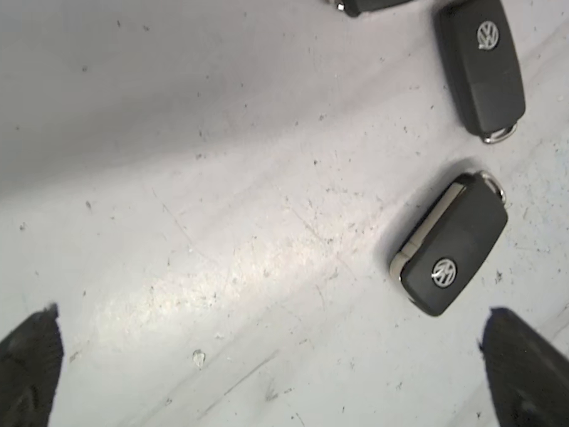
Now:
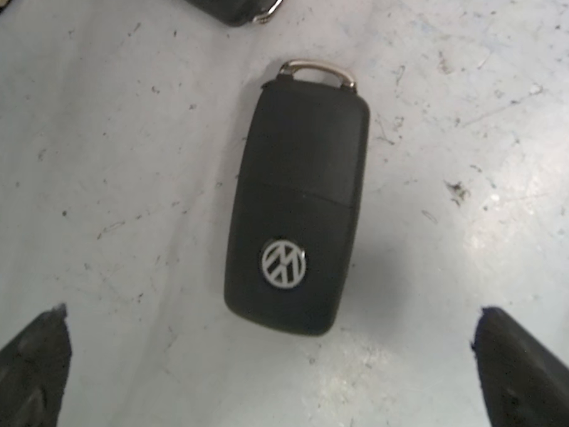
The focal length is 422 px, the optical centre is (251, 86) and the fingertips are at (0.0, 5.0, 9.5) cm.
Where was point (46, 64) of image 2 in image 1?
[357, 66]
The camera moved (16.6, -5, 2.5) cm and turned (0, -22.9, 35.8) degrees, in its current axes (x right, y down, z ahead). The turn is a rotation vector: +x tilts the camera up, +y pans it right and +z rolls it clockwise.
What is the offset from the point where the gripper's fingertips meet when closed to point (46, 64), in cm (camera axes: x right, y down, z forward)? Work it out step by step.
In image 1: (357, 66)
Lens distortion: small
Corrected for the turn = (357, 66) rotated by (0, 22.9, -35.8) degrees = (514, -65)
Disparity in x = 514 - 46 = 468 px
Pixels from centre = 514 - 251 = 263 px
Depth = (focal length * move right - pixels from centre * move ahead) / disparity = (422 * 16.6 - 263 * 2.5) / 468 = (7005.2 - 657.5) / 468 = 6347.7 / 468 = 13.6 cm
Right of the camera = (x - centre x) * depth / focal length = (46 - 251) * 13.6 / 422 = -6.6 cm
Down from the camera = (y - centre y) * depth / focal length = (64 - 86) * 13.6 / 422 = -0.7 cm
Offset = (right, down, depth) - fingertips = (-6.6, -0.7, 13.6) - (0.0, 5.0, 9.5) = (-6.6, -5.7, 4.1) cm
Between the fingers? no
